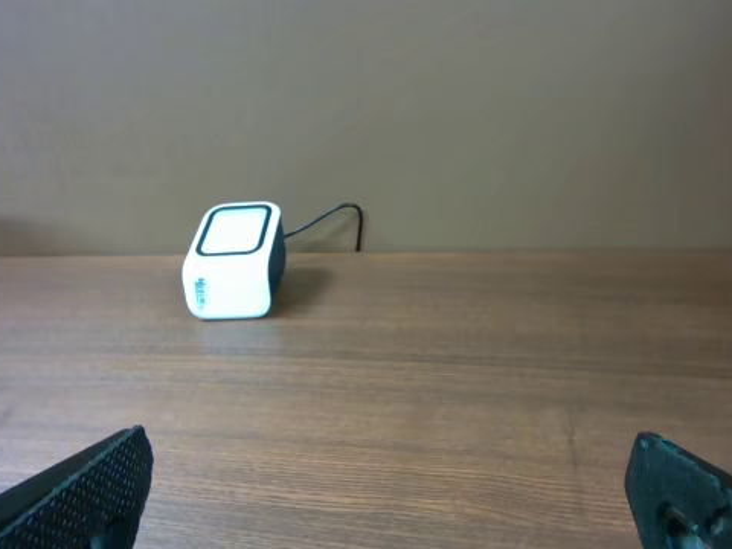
How much farther forward along the gripper's axis is the white barcode scanner at (235, 256) than the fingertips?
A. 15.0 in
B. 7.7 in
C. 29.5 in
A
Please report the left/right offset of the white barcode scanner at (235, 256) from the gripper.
A. left 6.1 in
B. right 6.1 in
A
